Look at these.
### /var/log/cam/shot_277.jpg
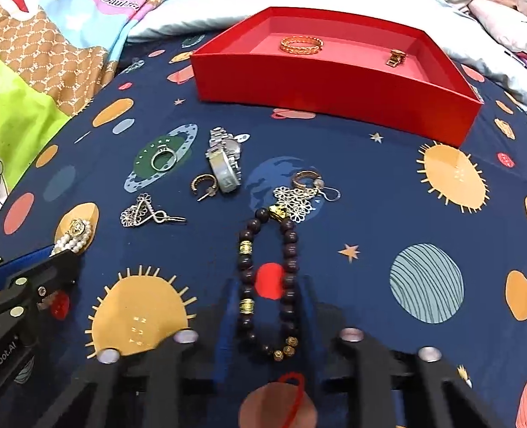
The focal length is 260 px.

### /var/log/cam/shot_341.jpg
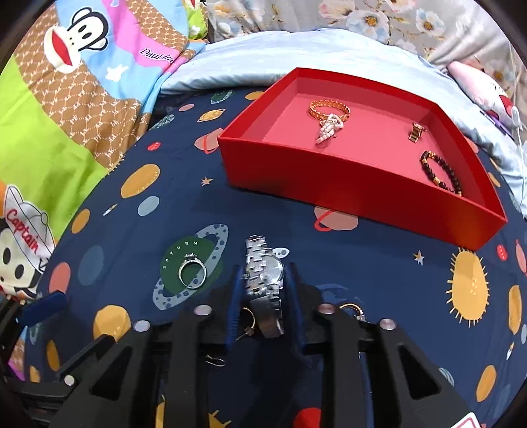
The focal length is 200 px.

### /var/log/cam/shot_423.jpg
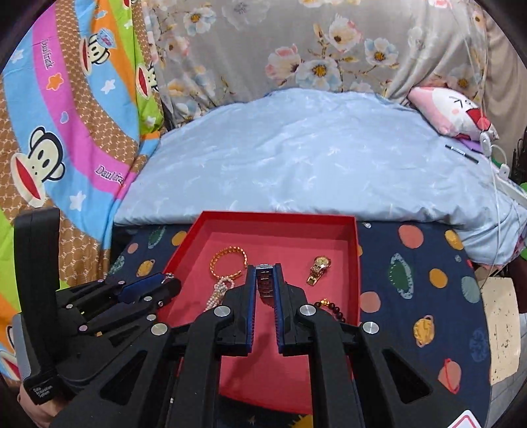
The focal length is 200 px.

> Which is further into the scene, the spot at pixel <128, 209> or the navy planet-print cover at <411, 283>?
The more distant is the spot at pixel <128, 209>.
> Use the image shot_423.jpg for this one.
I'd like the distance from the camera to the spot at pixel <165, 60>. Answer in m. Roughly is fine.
It's 0.72 metres away.
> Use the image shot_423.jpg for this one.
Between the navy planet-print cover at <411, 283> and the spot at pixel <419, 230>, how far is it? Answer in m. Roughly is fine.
Straight line: 0.10 metres.
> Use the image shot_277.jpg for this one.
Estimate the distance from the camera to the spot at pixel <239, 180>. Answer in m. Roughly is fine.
Approximately 0.16 metres.
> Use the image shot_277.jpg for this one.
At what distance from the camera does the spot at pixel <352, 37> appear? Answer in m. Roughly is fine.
Roughly 0.31 metres from the viewpoint.
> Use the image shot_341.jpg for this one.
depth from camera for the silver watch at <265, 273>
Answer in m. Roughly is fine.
It's roughly 0.11 metres from the lens.
